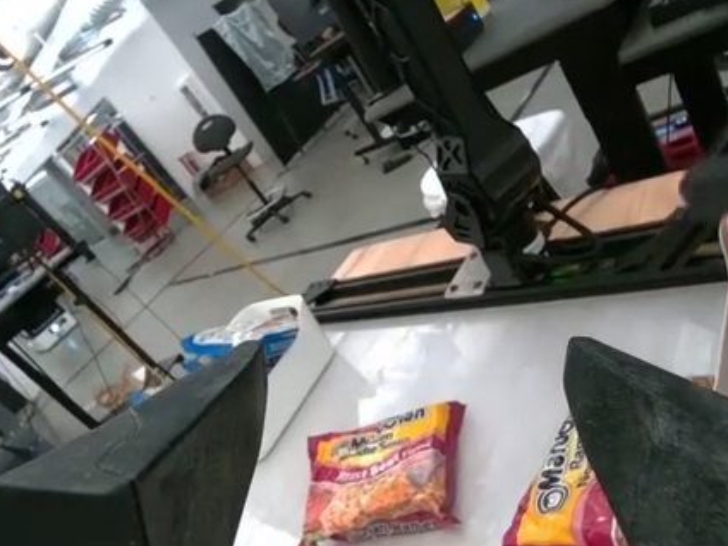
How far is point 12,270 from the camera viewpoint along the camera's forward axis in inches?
106.37

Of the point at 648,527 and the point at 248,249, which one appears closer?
the point at 648,527

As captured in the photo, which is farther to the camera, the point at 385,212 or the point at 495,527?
the point at 385,212

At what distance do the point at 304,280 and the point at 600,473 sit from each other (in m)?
3.285

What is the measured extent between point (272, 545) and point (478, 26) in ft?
2.768

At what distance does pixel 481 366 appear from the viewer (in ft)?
1.664

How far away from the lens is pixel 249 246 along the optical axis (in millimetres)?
4764

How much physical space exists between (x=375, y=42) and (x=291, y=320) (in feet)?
1.854

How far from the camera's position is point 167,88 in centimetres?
539.9

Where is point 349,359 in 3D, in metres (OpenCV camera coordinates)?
(-0.017, 0.102, 0.653)

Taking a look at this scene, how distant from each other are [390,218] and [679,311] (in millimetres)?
2962

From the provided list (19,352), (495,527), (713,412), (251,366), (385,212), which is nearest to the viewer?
(713,412)

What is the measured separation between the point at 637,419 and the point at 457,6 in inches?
40.19

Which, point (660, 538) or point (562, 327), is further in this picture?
point (562, 327)

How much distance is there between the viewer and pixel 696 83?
1.120 meters

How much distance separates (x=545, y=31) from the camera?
0.753 meters

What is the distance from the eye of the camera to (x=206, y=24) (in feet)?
17.889

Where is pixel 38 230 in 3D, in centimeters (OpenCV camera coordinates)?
(-163.2, -21.1, 277.7)

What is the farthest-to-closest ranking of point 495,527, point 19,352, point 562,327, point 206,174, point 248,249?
1. point 206,174
2. point 248,249
3. point 19,352
4. point 562,327
5. point 495,527

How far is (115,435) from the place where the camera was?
6.8 centimetres

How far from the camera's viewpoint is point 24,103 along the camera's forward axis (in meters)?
4.333

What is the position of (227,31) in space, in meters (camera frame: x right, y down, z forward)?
(-1.381, -2.440, 5.610)

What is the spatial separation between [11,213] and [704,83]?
9.445 ft
